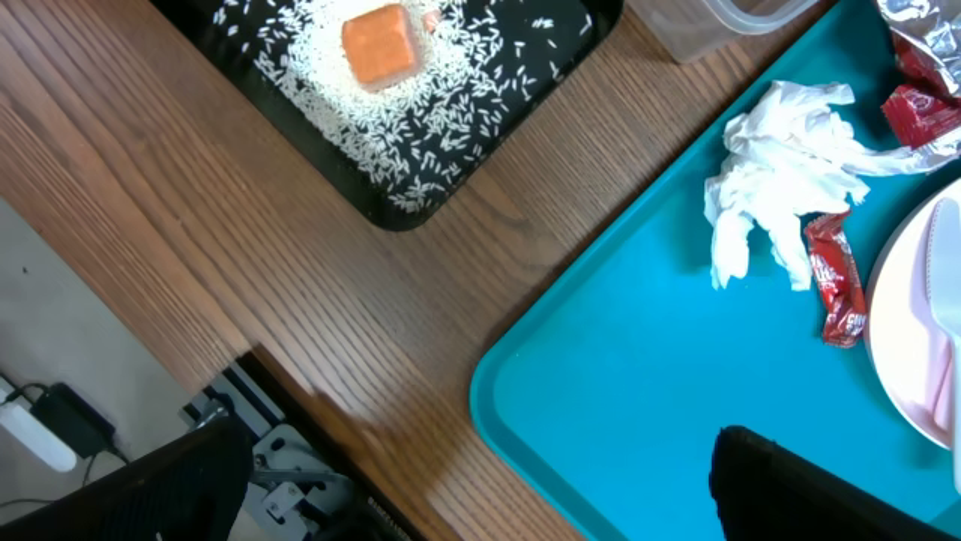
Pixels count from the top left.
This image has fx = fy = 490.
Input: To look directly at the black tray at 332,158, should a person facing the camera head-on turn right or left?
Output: right
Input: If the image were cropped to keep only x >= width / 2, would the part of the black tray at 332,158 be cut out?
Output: yes
